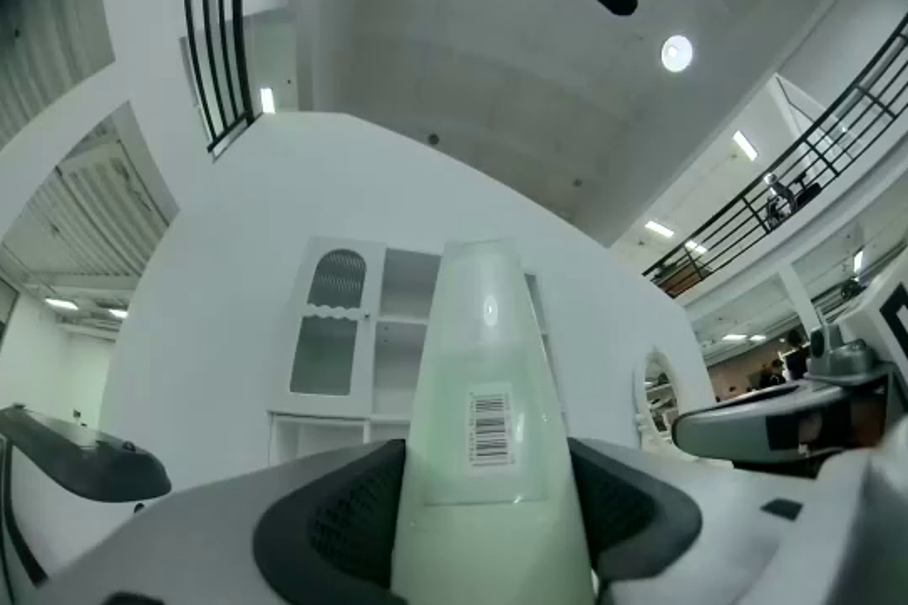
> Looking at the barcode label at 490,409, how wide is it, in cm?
1.4 cm
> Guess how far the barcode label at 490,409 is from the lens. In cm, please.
8.6 cm
